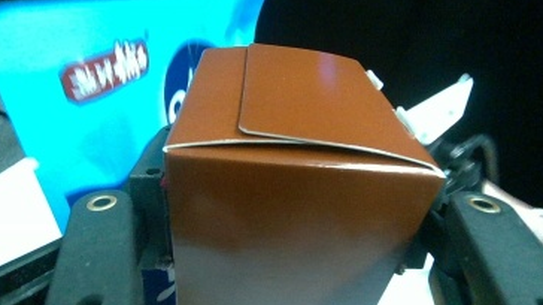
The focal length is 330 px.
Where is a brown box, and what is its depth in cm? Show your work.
Pixel: (299, 202)
Edge pixels: (169, 179), (442, 179)
Apparent span = 442 - 169 = 273 px
Actual span ≈ 5.6 cm
Distance from the camera = focal length * actual span / apparent span = 330 * 5.6 / 273 = 6.8 cm
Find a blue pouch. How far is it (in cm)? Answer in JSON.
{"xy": [97, 96], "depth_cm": 10.3}
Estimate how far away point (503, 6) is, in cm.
79.0
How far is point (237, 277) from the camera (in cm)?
8.2
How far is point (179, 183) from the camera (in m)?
0.067
